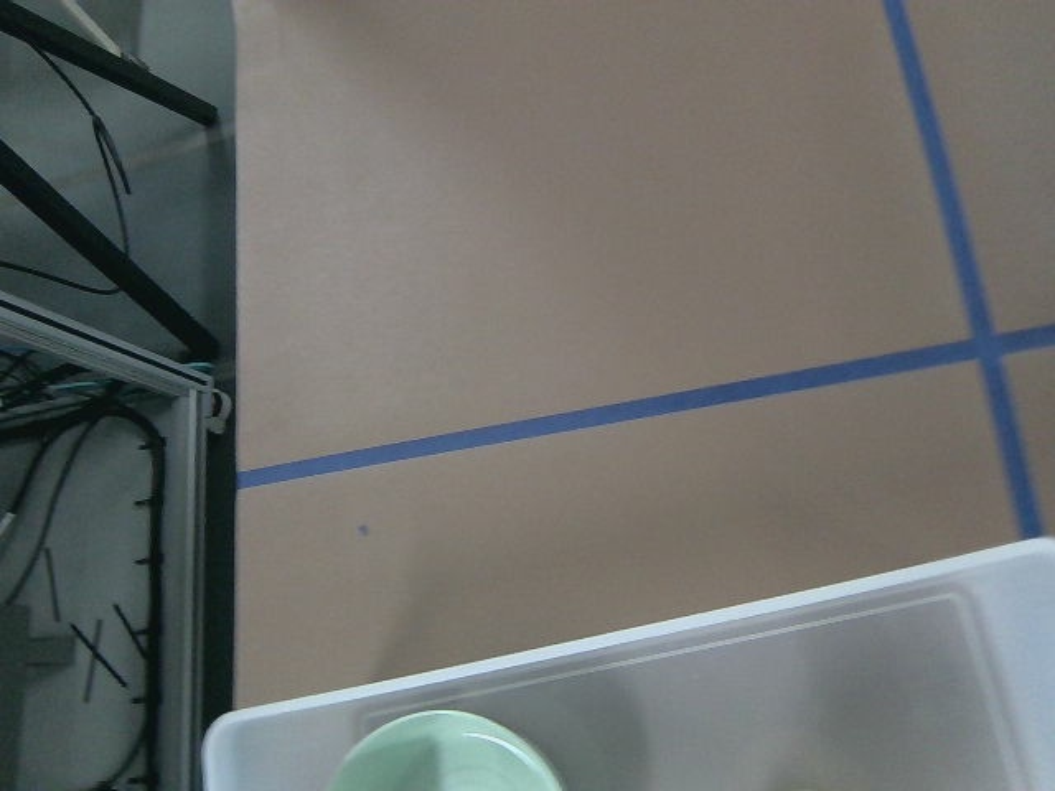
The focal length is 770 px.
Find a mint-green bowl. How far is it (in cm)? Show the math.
Location: (426, 750)
Edge pixels: (351, 750), (536, 750)
Span in pixels = 536 - 351 = 185 px
Real span ≈ 9.0 cm
Distance from the camera = focal length × real span / span in pixels = 770 × 9.0 / 185 = 37.5 cm
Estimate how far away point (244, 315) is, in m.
0.46
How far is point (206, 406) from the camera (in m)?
1.35
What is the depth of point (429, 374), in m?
0.43
